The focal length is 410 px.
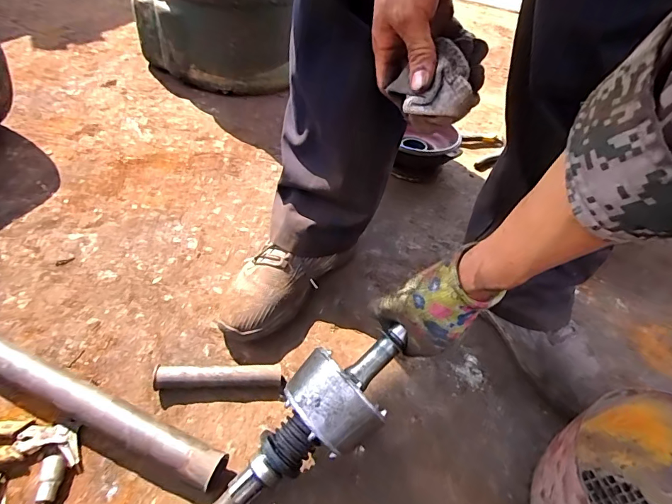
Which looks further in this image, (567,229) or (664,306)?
(664,306)

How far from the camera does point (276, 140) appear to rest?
873 millimetres

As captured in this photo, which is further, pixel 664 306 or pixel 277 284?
pixel 664 306

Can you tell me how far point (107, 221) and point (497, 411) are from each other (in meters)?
0.65

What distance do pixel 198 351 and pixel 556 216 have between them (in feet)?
1.43

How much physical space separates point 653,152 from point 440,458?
37.9 cm

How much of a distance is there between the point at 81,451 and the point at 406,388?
1.218ft

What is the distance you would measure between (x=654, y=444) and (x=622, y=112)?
0.41 m

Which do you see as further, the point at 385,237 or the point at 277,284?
the point at 385,237

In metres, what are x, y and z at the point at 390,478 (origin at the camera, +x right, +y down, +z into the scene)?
(0.058, 0.243, 0.440)

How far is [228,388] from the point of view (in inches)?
19.23

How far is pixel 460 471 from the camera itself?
1.480 feet

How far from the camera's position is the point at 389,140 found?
507 millimetres

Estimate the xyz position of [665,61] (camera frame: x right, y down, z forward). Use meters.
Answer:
(0.175, -0.102, 0.221)

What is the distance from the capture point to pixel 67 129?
844 mm

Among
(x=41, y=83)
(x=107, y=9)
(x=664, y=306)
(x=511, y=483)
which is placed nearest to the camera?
(x=511, y=483)

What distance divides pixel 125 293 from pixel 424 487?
0.47 meters

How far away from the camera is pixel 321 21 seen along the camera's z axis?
1.379 ft

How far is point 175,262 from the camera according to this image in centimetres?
62.5

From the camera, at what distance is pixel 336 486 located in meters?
0.43

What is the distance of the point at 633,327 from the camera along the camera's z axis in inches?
24.49

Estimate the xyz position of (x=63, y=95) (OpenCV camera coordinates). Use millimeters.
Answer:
(-638, -367, 942)

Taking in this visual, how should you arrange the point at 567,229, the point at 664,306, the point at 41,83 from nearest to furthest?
the point at 567,229, the point at 664,306, the point at 41,83
